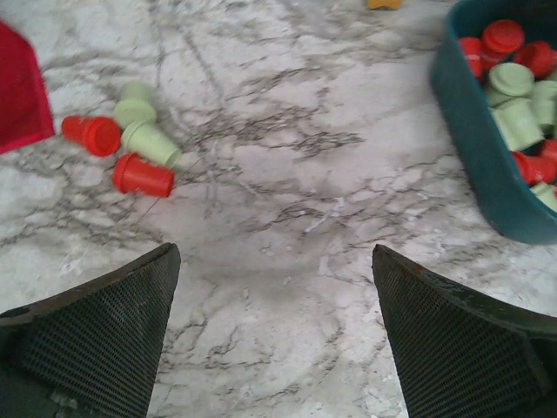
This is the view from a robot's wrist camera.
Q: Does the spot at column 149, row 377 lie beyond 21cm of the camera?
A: no
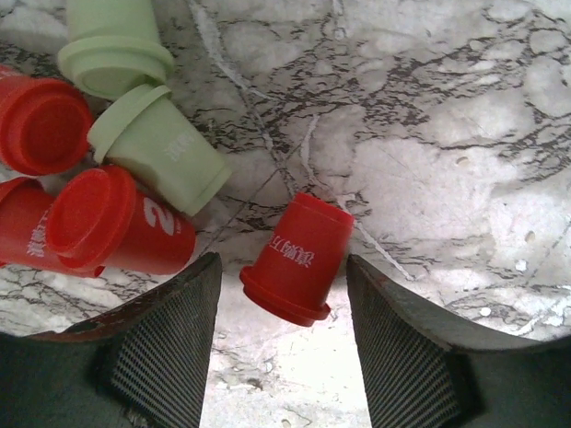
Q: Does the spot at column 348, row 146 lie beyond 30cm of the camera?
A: no
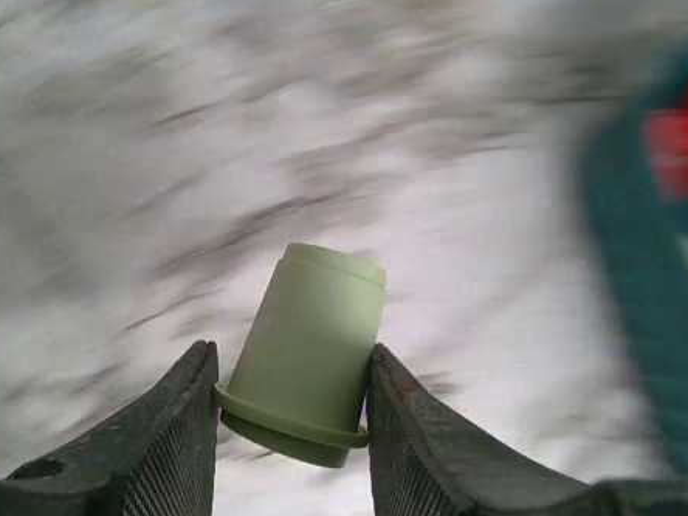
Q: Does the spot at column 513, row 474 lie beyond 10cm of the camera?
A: no
